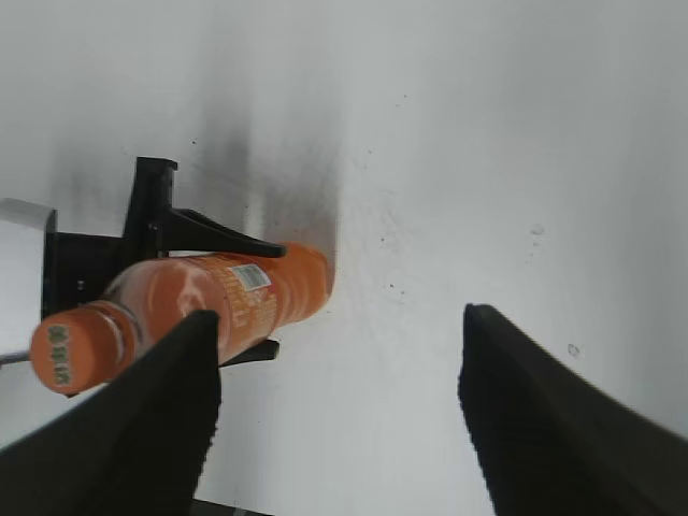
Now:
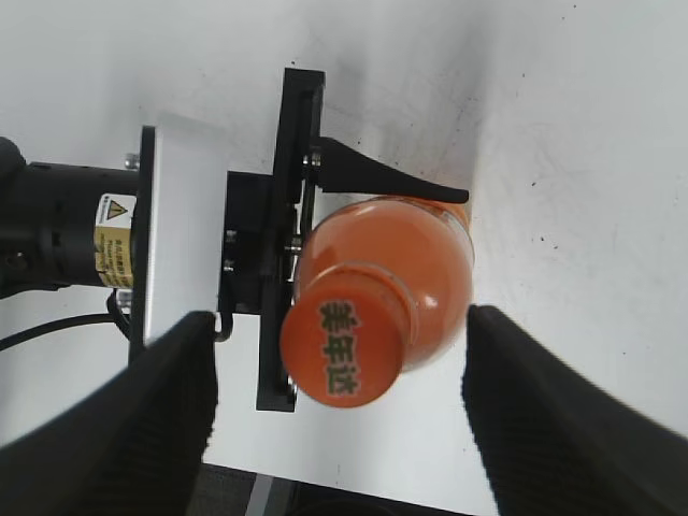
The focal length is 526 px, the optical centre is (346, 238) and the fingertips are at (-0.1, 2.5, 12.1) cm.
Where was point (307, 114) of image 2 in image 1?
[158, 190]
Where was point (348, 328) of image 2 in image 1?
[63, 341]
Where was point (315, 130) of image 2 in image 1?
[165, 202]
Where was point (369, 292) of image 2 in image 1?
[79, 319]
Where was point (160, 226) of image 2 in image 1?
out of view
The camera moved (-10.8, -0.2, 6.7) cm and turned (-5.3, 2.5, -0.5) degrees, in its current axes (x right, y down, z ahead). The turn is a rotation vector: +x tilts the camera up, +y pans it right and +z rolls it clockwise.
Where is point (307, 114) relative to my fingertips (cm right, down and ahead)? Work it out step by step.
Same point in image 1: (158, 190)
Lens distortion: small
Corrected for the turn = (158, 190) rotated by (5.3, -2.5, 0.5) degrees = (130, 137)
Shift in x = 130 - 307 = -177 px
Pixels from centre = 130 - 346 = -216 px
Depth = (focal length * move right - pixels from centre * move ahead) / shift = (526 * (-10.8) - (-216) * 6.7) / (-177) = (-5680.8 - (-1447.2)) / (-177) = -4233.6 / (-177) = 23.9 cm
Right of the camera = (x - centre x) * depth / focal length = (307 - 346) * 23.9 / 526 = -1.8 cm
Down from the camera = (y - centre y) * depth / focal length = (114 - 238) * 23.9 / 526 = -5.6 cm
Offset = (right, down, depth) - fingertips = (-1.8, -5.6, 23.9) - (-0.1, 2.5, 12.1) = (-1.7, -8.1, 11.8) cm
Between the fingers? no
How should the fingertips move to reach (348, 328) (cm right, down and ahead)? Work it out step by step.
Same point in image 1: (63, 341)
Lens distortion: small
Corrected for the turn = (63, 341) rotated by (5.3, -2.5, 0.5) degrees = (36, 291)
Shift in x = 36 - 348 = -312 px
Pixels from centre = 36 - 346 = -310 px
Depth = (focal length * move right - pixels from centre * move ahead) / shift = (526 * (-10.8) - (-310) * 6.7) / (-312) = (-5680.8 - (-2077)) / (-312) = -3603.8 / (-312) = 11.6 cm
Right of the camera = (x - centre x) * depth / focal length = (348 - 346) * 11.6 / 526 = 0.0 cm
Down from the camera = (y - centre y) * depth / focal length = (328 - 238) * 11.6 / 526 = 2.0 cm
Offset = (right, down, depth) - fingertips = (0.0, 2.0, 11.6) - (-0.1, 2.5, 12.1) = (0.1, -0.5, -0.5) cm
Between the fingers? yes
